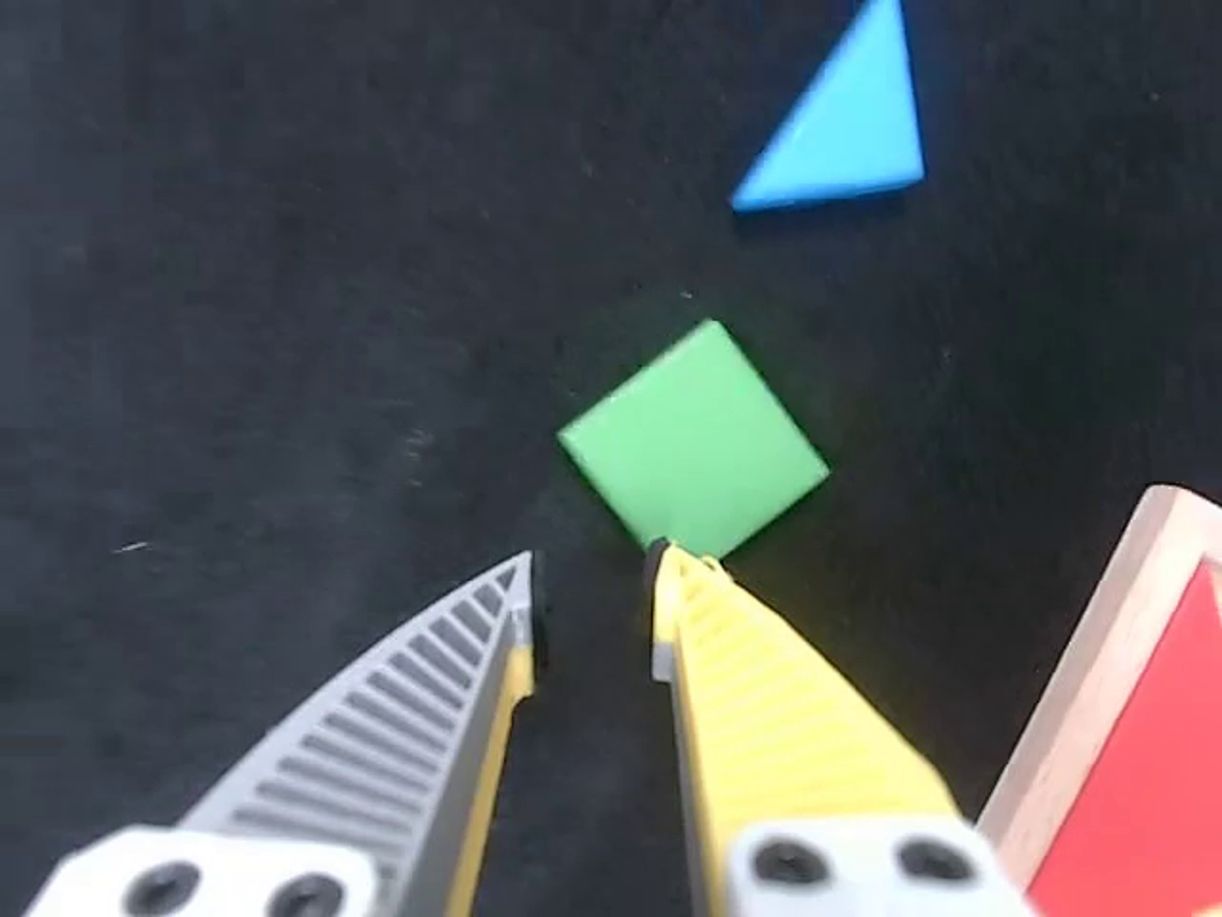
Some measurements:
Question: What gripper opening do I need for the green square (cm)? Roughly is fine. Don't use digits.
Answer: Three centimetres

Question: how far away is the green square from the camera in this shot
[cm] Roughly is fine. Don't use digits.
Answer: Fifteen centimetres

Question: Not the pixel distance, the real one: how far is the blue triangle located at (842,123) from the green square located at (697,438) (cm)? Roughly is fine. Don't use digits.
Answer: Six centimetres

